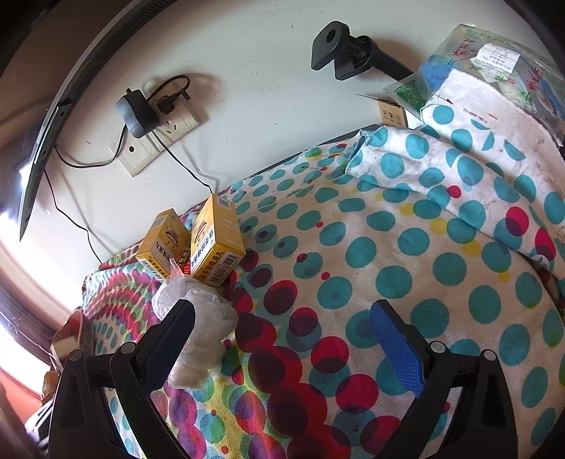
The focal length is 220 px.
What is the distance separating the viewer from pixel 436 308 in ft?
0.319

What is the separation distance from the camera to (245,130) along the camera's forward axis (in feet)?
0.972

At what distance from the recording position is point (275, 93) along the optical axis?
0.850 feet

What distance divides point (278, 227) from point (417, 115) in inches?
7.77

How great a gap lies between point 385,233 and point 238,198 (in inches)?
8.30

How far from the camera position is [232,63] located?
0.223m

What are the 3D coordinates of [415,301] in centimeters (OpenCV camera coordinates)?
(7.9, 3.6, 10.7)

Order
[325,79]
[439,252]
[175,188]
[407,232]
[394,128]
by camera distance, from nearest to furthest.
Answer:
[439,252]
[407,232]
[394,128]
[325,79]
[175,188]

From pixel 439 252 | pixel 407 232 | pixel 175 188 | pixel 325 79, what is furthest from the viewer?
pixel 175 188

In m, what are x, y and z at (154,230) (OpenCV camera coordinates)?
(-0.164, -0.012, 0.245)

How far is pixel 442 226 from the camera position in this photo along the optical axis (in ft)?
0.416

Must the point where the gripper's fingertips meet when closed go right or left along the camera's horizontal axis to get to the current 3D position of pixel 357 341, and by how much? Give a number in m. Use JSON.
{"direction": "right", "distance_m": 0.042}

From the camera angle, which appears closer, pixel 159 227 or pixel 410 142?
pixel 410 142

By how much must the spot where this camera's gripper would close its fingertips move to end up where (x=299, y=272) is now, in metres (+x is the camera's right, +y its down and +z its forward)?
(0.012, -0.011, 0.036)

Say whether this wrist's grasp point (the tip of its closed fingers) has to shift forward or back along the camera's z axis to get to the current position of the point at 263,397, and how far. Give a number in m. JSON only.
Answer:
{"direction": "back", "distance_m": 0.029}

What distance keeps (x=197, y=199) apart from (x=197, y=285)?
0.263m

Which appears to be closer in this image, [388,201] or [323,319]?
[323,319]

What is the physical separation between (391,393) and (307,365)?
0.172 ft

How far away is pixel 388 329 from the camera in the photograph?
0.279 feet

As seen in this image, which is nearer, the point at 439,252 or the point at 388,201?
the point at 439,252

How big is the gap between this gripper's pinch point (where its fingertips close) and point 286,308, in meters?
0.023

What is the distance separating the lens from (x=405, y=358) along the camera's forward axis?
66 millimetres

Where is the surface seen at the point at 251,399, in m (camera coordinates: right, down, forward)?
(-0.019, 0.099, 0.107)

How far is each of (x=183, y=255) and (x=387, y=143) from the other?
0.242 m

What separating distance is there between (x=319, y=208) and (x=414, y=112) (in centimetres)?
15.6

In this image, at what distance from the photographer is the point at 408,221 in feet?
0.478

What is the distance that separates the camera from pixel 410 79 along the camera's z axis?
0.582 feet
